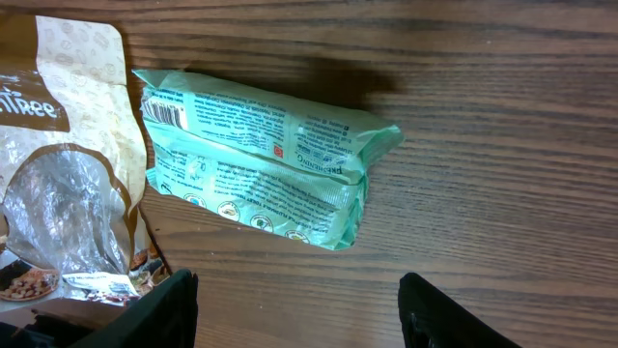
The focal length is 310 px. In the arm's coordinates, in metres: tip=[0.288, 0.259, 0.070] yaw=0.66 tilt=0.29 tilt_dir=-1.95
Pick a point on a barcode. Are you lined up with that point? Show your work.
Barcode: pixel (168, 114)
Spot straight below the gripper: (334, 195)
Error right in the picture ≈ -0.079 m
Error up in the picture ≈ 0.025 m
Picture right, in the arm's axes = (cos(yaw), sin(yaw)) = (cos(0.66), sin(0.66)) = (0.790, 0.613)
Picture up, in the arm's axes = (-sin(yaw), cos(yaw)) = (-0.613, 0.790)
Move = error right · picture right + error up · picture up = -0.079 · (0.790, 0.613) + 0.025 · (-0.613, 0.790) = (-0.078, -0.029) m
Target = tip + move = (0.288, 0.259) + (-0.078, -0.029) = (0.210, 0.230) m
Length of the move = √((-0.078)² + (-0.029)²) = 0.083 m
Lined up (within 0.02 m)? 0.083 ≥ 0.02, so no
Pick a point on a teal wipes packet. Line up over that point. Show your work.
Teal wipes packet: pixel (266, 154)
Spot straight below the gripper: (334, 195)
Error right in the picture ≈ -0.033 m
Error up in the picture ≈ 0.012 m
Picture right, in the arm's axes = (cos(yaw), sin(yaw)) = (cos(0.66), sin(0.66)) = (0.790, 0.613)
Picture up, in the arm's axes = (-sin(yaw), cos(yaw)) = (-0.613, 0.790)
Move = error right · picture right + error up · picture up = -0.033 · (0.790, 0.613) + 0.012 · (-0.613, 0.790) = (-0.033, -0.011) m
Target = tip + move = (0.288, 0.259) + (-0.033, -0.011) = (0.255, 0.248) m
Length of the move = √((-0.033)² + (-0.011)²) = 0.035 m
Lined up to begin with (within 0.02 m)? 0.035 ≥ 0.02, so no
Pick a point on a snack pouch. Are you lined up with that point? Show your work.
Snack pouch: pixel (71, 141)
Spot straight below the gripper: (334, 195)
Error right in the picture ≈ -0.163 m
Error up in the picture ≈ -0.006 m, after correcting for the viewing angle (in raw pixels, the point is above the landing spot)
Picture right, in the arm's axes = (cos(yaw), sin(yaw)) = (cos(0.66), sin(0.66)) = (0.790, 0.613)
Picture up, in the arm's axes = (-sin(yaw), cos(yaw)) = (-0.613, 0.790)
Move = error right · picture right + error up · picture up = -0.163 · (0.790, 0.613) + (-0.006) · (-0.613, 0.790) = (-0.125, -0.105) m
Target = tip + move = (0.288, 0.259) + (-0.125, -0.105) = (0.163, 0.154) m
Length of the move = √((-0.125)² + (-0.105)²) = 0.163 m
Lined up (within 0.02 m)? 0.163 ≥ 0.02, so no
